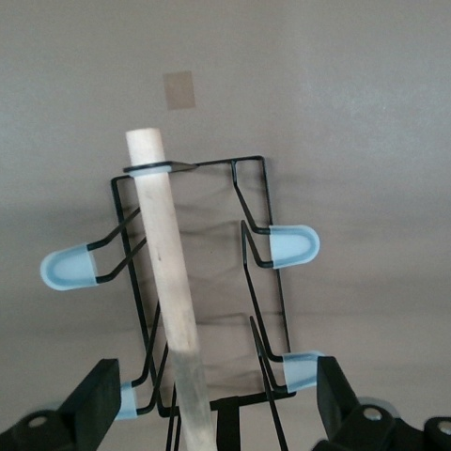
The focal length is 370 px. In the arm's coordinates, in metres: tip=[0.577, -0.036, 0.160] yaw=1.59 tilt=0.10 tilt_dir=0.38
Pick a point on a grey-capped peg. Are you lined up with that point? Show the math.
Grey-capped peg: at (294, 242)
Where the gripper would land: (224, 264)
Gap right in the image: about 0.038 m
Gap up in the image: about 0.052 m
Image right, in the arm's axes = (cos(yaw), sin(yaw)) = (cos(1.59), sin(1.59)) = (-0.019, 1.000)
Image up, in the arm's axes = (-sin(yaw), cos(yaw)) = (-1.000, -0.019)
Move = gap right * image right + gap up * image up = 0.038 * (-0.019, 1.000) + 0.052 * (-1.000, -0.019) = (-0.053, 0.037) m
Target = tip + move = (0.577, -0.036) + (-0.053, 0.037) = (0.524, 0.001) m
Length of the move = sqrt((-0.053)^2 + 0.037^2) = 0.065 m
Lined up (within 0.02 m)? 0.065 >= 0.02, so no
